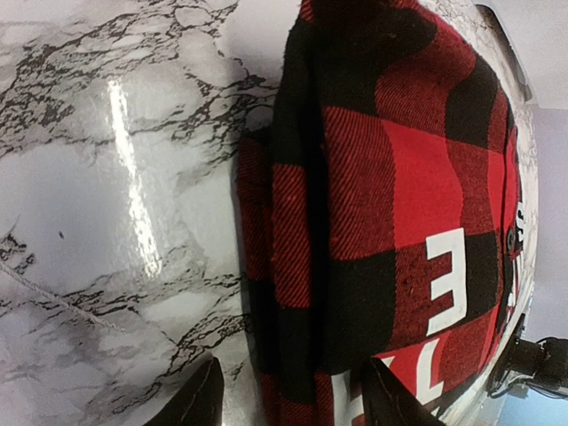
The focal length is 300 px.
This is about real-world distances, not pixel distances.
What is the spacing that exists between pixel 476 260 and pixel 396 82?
0.257 feet

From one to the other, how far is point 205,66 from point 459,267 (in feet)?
0.38

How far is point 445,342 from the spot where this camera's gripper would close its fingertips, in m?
0.06

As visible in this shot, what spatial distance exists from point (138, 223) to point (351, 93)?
7.0 cm

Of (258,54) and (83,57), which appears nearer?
(83,57)

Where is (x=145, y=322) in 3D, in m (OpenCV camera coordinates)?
(-0.044, 0.032, 0.081)

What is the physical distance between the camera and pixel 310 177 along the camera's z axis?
3.05 inches

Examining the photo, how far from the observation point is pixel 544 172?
44.5 cm

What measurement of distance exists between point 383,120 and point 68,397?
0.428ft

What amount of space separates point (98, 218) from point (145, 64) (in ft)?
0.15

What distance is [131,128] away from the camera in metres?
0.07

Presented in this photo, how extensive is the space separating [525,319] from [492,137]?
655 mm

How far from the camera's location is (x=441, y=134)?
9.9 centimetres

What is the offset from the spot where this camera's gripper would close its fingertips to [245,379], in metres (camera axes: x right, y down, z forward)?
(-0.018, 0.008, 0.010)

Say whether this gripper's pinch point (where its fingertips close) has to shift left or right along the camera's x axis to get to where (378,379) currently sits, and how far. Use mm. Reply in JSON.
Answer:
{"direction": "right", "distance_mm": 25}

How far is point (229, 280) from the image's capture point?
97 mm

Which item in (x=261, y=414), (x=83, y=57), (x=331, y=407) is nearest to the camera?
(x=83, y=57)

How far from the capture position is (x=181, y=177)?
8.5cm

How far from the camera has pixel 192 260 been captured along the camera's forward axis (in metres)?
0.09

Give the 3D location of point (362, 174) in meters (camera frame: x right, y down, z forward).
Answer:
(0.018, -0.011, 0.073)

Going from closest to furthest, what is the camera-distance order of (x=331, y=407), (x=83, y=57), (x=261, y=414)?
1. (x=83, y=57)
2. (x=331, y=407)
3. (x=261, y=414)

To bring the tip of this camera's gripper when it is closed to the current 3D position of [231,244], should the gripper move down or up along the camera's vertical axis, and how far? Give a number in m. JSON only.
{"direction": "up", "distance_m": 0.045}

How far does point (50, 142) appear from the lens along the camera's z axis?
6.1cm

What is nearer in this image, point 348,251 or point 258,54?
point 348,251

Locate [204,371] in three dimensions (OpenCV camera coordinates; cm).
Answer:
(-2.6, 4.7, 8.1)

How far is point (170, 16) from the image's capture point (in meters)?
0.08
